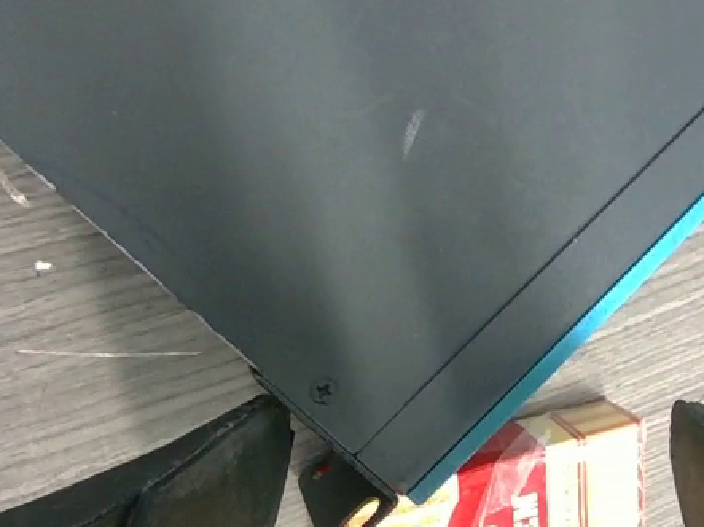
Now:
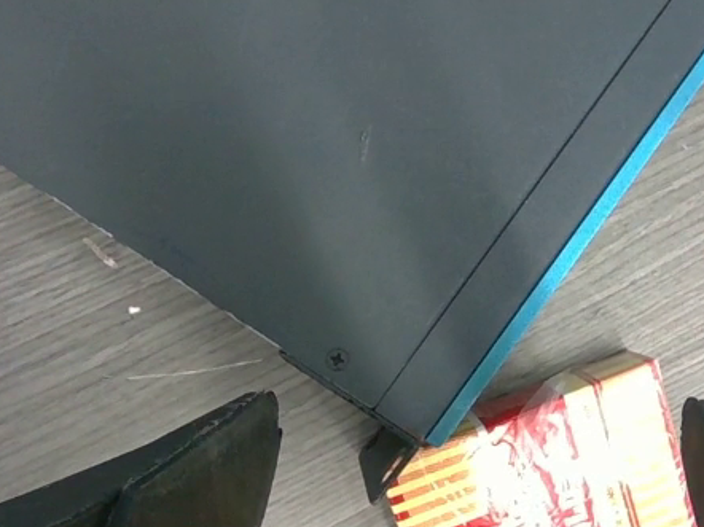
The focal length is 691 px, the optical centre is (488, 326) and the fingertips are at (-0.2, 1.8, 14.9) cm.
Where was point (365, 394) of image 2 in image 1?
[348, 436]
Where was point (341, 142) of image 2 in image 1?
[382, 125]
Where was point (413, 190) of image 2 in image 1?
[455, 201]
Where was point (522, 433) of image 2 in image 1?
[494, 483]
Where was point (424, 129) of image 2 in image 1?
[483, 130]
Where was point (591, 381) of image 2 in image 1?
[575, 434]
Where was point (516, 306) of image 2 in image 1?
[538, 356]
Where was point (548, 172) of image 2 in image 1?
[606, 210]
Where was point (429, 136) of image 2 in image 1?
[487, 139]
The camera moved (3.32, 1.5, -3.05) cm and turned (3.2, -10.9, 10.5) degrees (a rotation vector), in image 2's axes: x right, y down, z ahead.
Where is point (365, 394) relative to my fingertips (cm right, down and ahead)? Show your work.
Match in image 1: (348, 436)
Lens distortion: small
Without the rotation = (348, 436) rotated by (-3.2, 10.9, -10.5) degrees = (505, 485)
Disparity in x = 505 - 365 = 140 px
Pixels from centre = 505 - 488 = 17 px
Depth = (focal length · move right - pixels from centre · move ahead) / disparity = (691 · 3.32 - 17 · (-3.05)) / 140 = (2294.12 - (-51.85)) / 140 = 2345.97 / 140 = 16.8 cm
Right of the camera = (x - centre x) · depth / focal length = (365 - 488) · 16.8 / 691 = -3.0 cm
Down from the camera = (y - centre y) · depth / focal length = (394 - 326) · 16.8 / 691 = 1.7 cm
Offset = (right, down, depth) - fingertips = (-3.0, 1.7, 16.8) - (-0.2, 1.8, 14.9) = (-2.8, -0.1, 1.9) cm
Is that point where the fingertips would close? maybe
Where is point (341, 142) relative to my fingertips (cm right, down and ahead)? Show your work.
Match in image 1: (382, 125)
Lens distortion: small
Without the rotation = (382, 125) rotated by (-3.2, 10.9, -10.5) degrees = (484, 179)
Disparity in x = 484 - 341 = 143 px
Pixels from centre = 484 - 488 = -4 px
Depth = (focal length · move right - pixels from centre · move ahead) / disparity = (691 · 3.32 - (-4) · (-3.05)) / 143 = (2294.12 - 12.2) / 143 = 2281.92 / 143 = 16.0 cm
Right of the camera = (x - centre x) · depth / focal length = (341 - 488) · 16.0 / 691 = -3.4 cm
Down from the camera = (y - centre y) · depth / focal length = (142 - 326) · 16.0 / 691 = -4.3 cm
Offset = (right, down, depth) - fingertips = (-3.4, -4.3, 16.0) - (-0.2, 1.8, 14.9) = (-3.2, -6.1, 1.1) cm
Is that point where the fingertips would close? no
